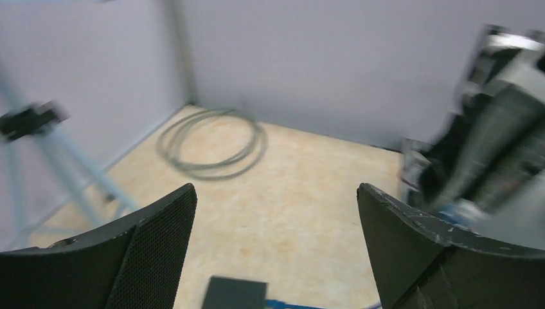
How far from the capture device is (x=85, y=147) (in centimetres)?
66.4

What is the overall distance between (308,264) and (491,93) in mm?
416

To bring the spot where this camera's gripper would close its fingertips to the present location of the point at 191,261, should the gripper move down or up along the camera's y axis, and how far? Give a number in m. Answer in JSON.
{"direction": "down", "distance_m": 0.182}

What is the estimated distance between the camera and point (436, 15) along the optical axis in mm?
602

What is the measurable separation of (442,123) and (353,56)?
0.982 ft

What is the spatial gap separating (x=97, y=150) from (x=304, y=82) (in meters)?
0.58

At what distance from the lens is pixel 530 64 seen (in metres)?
0.20

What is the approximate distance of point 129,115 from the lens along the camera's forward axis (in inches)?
30.23

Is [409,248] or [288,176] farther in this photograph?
[288,176]

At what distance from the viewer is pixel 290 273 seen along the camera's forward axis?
50.6 centimetres

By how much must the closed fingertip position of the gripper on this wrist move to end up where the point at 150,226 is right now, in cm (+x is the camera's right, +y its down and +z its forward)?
(-4.3, 0.5, -5.5)

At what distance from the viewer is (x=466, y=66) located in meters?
0.64

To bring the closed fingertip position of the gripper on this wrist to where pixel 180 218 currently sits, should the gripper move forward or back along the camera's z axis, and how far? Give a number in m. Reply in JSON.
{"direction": "back", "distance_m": 0.025}

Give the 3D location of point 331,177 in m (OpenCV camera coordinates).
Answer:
(0.137, 0.059, 0.696)

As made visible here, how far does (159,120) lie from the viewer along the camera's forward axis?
2.897 feet

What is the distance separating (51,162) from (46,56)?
0.962 ft

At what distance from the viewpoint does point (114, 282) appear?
73 millimetres

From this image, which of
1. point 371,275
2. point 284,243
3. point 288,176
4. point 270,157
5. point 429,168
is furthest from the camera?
point 270,157

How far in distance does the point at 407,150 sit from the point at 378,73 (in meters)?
0.23

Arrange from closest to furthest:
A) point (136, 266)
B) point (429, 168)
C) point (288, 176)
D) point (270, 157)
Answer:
point (136, 266) → point (429, 168) → point (288, 176) → point (270, 157)

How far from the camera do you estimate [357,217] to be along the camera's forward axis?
0.60 meters

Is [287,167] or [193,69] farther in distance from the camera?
[193,69]

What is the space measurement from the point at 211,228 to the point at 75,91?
16.90 inches

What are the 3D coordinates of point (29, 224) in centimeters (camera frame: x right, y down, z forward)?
(-52.0, 14.7, 57.5)

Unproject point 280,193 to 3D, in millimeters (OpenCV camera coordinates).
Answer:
(8, 92, 656)

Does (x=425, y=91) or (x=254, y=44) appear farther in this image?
(x=254, y=44)

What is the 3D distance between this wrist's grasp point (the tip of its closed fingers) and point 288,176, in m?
0.55
